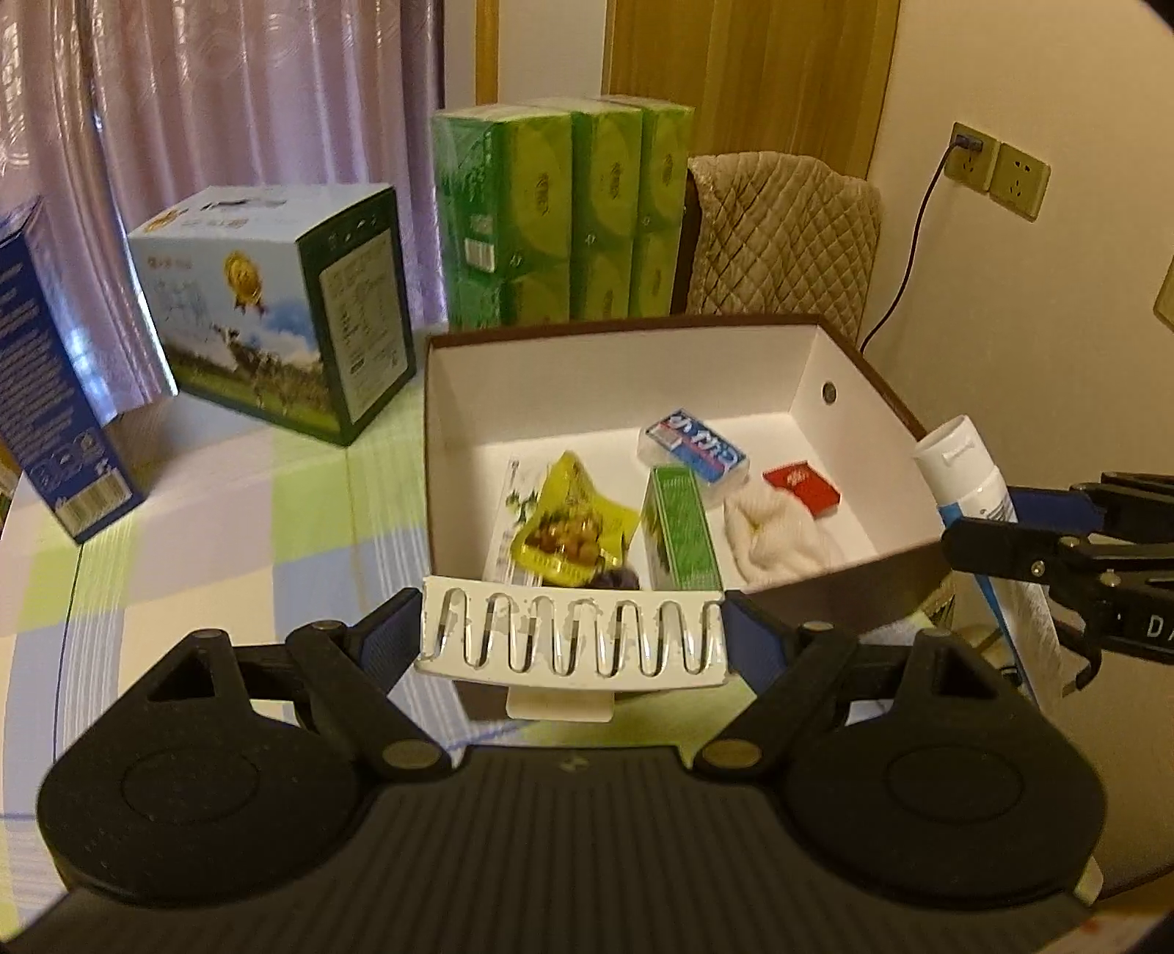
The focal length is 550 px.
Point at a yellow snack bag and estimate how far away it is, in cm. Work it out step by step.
Position in the image: (577, 534)
Edges: (536, 505), (626, 552)
Size in the image = √((626 - 536)² + (552 - 505)²) = 102 px
Actual size ≈ 7.2 cm
Depth = focal length × actual size / size in the image = 550 × 7.2 / 102 = 38.8 cm
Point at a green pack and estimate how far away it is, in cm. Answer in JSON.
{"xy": [503, 160], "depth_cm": 35.6}
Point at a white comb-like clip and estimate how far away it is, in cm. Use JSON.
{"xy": [548, 637], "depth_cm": 13.3}
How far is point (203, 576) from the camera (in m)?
0.357
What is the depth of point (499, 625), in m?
0.134
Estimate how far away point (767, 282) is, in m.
0.689
